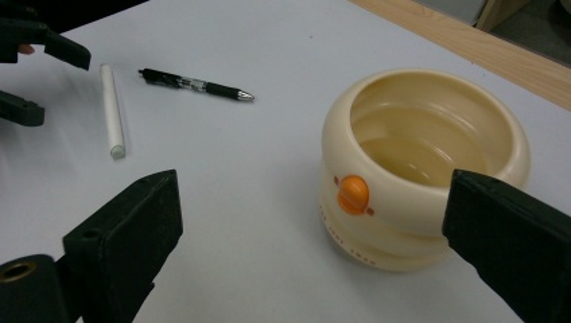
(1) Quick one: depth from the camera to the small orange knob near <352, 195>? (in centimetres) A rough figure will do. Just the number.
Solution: 14
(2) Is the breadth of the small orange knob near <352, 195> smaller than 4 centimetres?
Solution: yes
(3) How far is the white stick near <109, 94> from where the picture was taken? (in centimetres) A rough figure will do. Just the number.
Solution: 31
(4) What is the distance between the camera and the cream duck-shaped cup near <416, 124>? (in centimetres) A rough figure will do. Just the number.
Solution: 19
